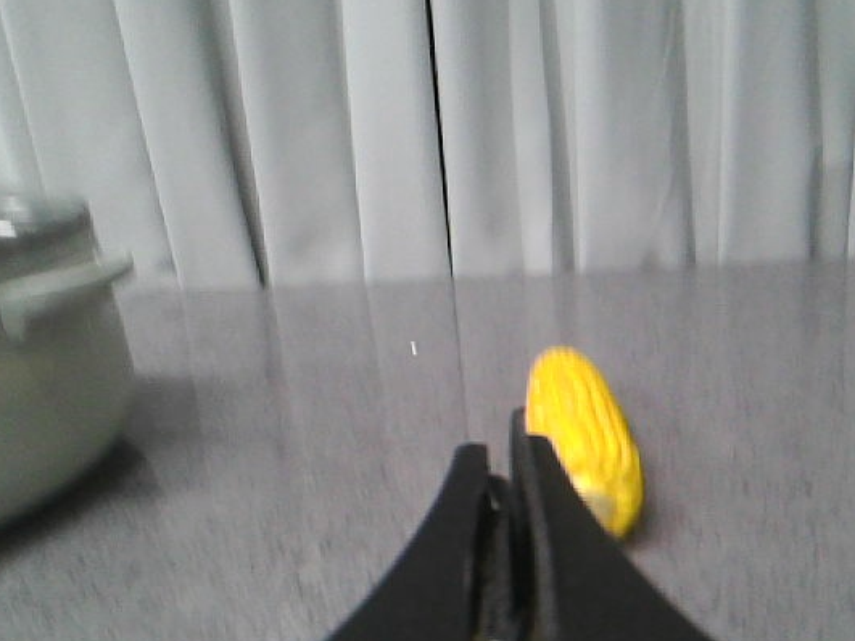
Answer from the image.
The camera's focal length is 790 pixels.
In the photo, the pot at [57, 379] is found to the left of the gripper.
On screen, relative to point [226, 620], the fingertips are higher.
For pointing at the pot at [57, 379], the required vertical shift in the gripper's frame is down.
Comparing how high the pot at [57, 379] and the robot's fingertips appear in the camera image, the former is higher.
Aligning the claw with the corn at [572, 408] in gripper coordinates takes 34 millimetres right and 119 millimetres down.
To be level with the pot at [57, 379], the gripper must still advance 255 millimetres.
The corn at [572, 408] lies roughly 268 millimetres from the fingertips.
